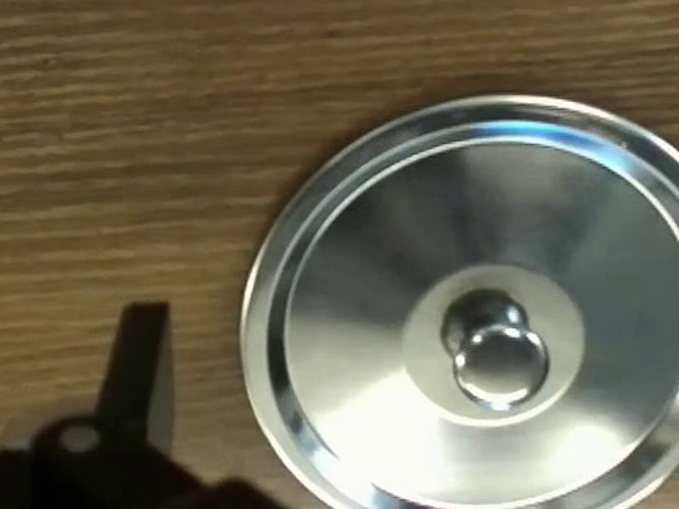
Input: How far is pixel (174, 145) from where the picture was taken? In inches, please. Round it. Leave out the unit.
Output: 7
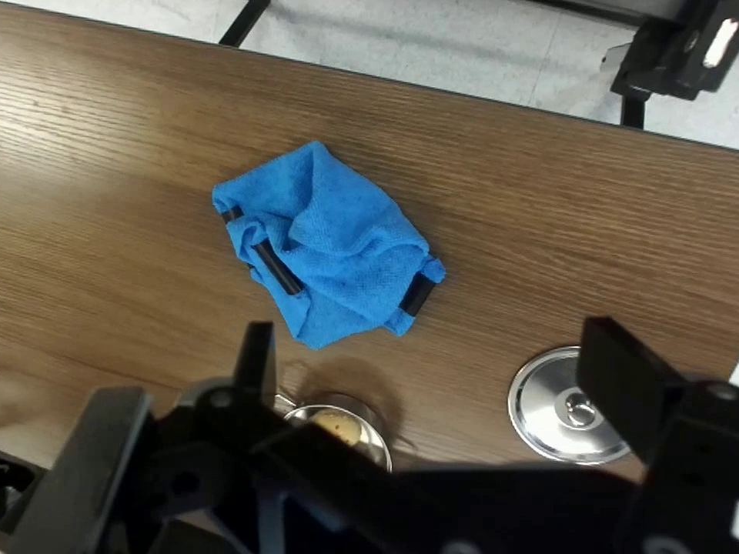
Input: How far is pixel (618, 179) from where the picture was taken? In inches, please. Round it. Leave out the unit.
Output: 15
